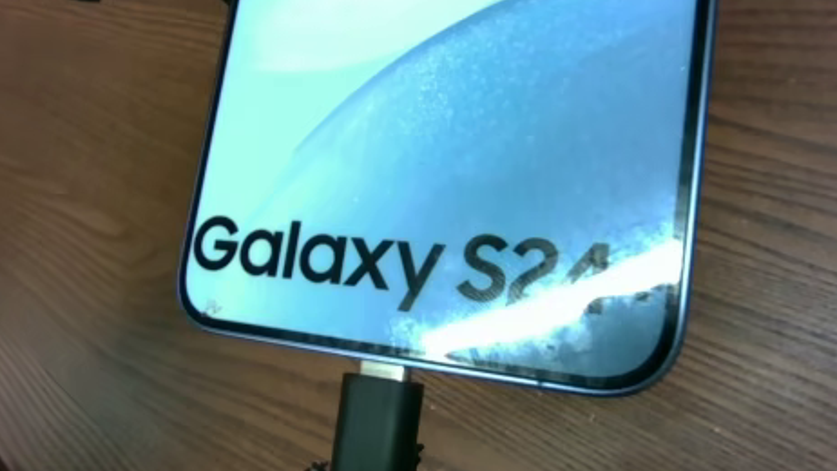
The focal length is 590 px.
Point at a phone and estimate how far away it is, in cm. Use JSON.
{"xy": [448, 196], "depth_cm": 8.1}
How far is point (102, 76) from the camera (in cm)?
47.6
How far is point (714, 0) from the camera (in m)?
0.075
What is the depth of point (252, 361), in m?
0.324
